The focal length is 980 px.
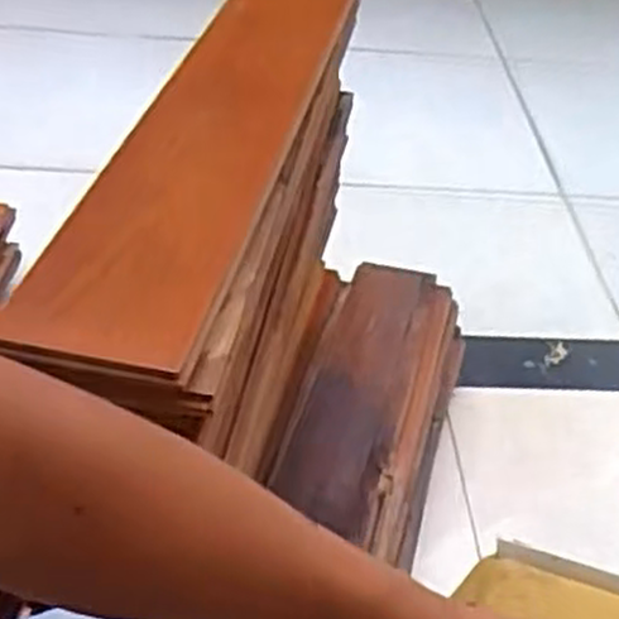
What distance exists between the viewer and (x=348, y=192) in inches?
66.00

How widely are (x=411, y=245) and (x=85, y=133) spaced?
597mm

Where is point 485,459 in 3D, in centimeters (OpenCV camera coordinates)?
(22.3, 18.9, 122.7)

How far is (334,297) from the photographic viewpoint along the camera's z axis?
1.353 meters

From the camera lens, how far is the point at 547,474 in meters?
1.208

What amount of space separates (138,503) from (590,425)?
3.254 ft

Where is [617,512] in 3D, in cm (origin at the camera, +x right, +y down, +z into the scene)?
(36.9, 24.3, 116.0)

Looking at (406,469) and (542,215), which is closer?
(406,469)

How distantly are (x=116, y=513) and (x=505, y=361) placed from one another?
1047mm

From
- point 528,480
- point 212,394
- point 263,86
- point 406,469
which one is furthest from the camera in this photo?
point 528,480

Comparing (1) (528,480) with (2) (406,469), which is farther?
(1) (528,480)

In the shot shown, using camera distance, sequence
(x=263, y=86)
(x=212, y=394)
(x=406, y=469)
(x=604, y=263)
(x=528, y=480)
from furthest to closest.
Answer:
(x=604, y=263), (x=528, y=480), (x=406, y=469), (x=263, y=86), (x=212, y=394)

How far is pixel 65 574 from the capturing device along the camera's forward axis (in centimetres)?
39.7

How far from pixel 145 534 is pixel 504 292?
1.214 meters

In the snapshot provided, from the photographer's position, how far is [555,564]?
80.1cm

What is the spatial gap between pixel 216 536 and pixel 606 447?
0.938 metres

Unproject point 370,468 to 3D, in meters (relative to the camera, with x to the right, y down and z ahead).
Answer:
(0.060, 0.155, 0.952)

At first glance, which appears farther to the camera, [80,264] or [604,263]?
[604,263]

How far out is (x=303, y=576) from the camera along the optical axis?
0.434 metres

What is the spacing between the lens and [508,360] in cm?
137.2

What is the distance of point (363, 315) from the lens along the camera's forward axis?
116.4 centimetres

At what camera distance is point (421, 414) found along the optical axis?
42.28 inches

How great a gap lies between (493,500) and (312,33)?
57.8 cm
